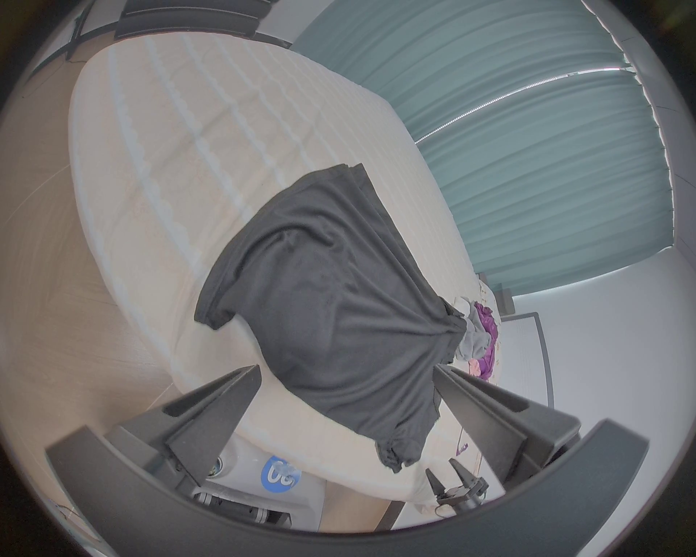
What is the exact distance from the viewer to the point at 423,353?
392 mm

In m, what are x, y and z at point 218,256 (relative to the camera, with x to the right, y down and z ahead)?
(-0.125, -0.022, 0.160)

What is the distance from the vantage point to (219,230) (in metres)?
0.164

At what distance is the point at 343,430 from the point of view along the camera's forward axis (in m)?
0.211

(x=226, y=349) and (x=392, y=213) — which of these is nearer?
(x=226, y=349)

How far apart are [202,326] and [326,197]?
0.237 m

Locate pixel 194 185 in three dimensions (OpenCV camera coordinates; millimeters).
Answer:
(-159, -97, 149)

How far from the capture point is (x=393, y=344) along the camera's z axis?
1.053ft

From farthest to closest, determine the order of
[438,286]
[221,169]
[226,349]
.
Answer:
[438,286]
[221,169]
[226,349]

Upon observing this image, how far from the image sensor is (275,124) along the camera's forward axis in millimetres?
239

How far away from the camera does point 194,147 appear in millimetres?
149

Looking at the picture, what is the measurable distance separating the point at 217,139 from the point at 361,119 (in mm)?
522

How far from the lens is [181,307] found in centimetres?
12.9

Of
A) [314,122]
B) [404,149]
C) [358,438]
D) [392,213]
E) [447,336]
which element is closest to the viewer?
[358,438]

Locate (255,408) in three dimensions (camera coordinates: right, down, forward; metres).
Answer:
(-0.091, 0.128, 0.151)

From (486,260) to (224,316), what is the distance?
1959mm

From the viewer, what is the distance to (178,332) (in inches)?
4.90

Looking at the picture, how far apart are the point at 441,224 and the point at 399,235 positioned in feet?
1.779

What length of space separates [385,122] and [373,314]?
2.882 ft

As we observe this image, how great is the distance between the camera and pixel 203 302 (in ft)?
0.457

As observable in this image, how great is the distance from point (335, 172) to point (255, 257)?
0.706 feet

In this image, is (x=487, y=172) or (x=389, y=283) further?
(x=487, y=172)

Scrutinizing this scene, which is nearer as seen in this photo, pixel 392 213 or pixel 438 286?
pixel 392 213
